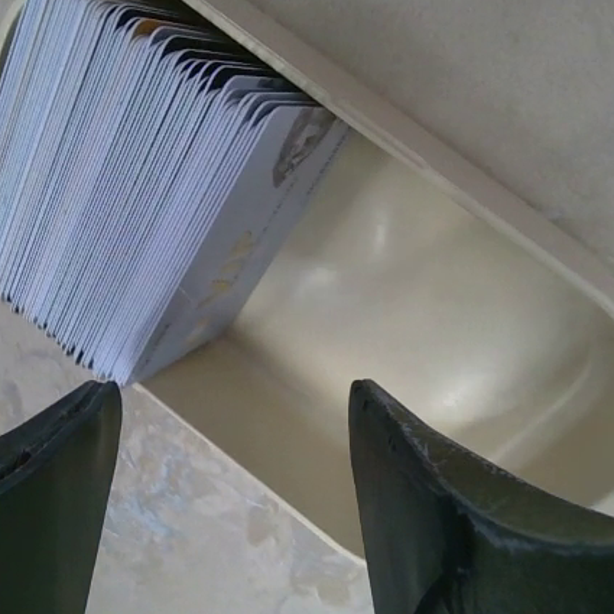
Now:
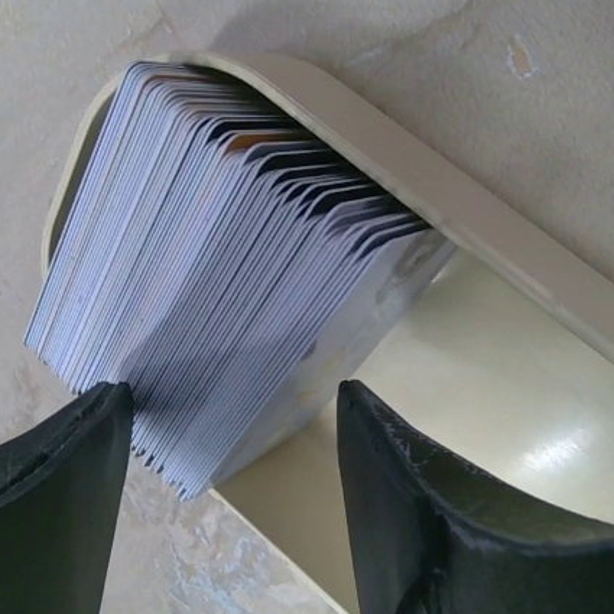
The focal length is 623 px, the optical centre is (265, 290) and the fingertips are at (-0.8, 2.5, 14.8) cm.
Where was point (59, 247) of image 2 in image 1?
out of view
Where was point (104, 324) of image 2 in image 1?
[30, 220]
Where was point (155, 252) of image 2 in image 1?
[74, 140]
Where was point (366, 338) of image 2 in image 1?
[272, 228]
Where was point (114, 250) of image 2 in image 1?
[36, 145]
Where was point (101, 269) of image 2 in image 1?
[25, 165]
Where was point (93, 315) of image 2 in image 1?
[19, 212]
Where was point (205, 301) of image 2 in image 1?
[122, 184]
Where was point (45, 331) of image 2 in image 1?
out of view
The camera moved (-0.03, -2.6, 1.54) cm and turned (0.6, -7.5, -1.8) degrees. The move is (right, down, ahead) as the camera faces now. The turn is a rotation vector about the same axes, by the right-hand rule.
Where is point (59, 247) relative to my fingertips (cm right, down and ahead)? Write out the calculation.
In image 1: out of view, so can't triangulate
Depth ≈ 14.5 cm
Right of the camera = (x − centre x) × depth / focal length = (59 − 265) × 14.5 / 623 = -4.8 cm
Down from the camera = (y − centre y) × depth / focal length = (247 − 290) × 14.5 / 623 = -1.0 cm
From the fingertips = (right, down, depth) − fingertips = (-4.8, -1.0, 14.5) − (-0.8, 2.5, 14.8) = (-4.0, -3.5, -0.3) cm
Is that point where the fingertips would close? no
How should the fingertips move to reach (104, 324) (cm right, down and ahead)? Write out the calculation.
In image 1: (30, 220)
Lens distortion: small
Corrected for the turn = (30, 220) rotated by (-0.6, 7.5, 1.8) degrees = (122, 223)
Parallax in y = 223 − 324 = -101 px
Pixels from centre = 223 − 290 = -67 px
Depth = (focal length × move down − pixels from centre × move ahead) / parallax = (623 × (-2.6) − (-67) × 1.54) / (-101) = (-1619.8 − (-103.18)) / (-101) = -1516.62 / (-101) = 15.0 cm
Right of the camera = (x − centre x) × depth / focal length = (104 − 265) × 15.0 / 623 = -3.9 cm
Down from the camera = (y − centre y) × depth / focal length = (324 − 290) × 15.0 / 623 = 0.8 cm
From the fingertips = (right, down, depth) − fingertips = (-3.9, 0.8, 15.0) − (-0.8, 2.5, 14.8) = (-3.1, -1.7, 0.2) cm
Is that point where the fingertips would close? maybe
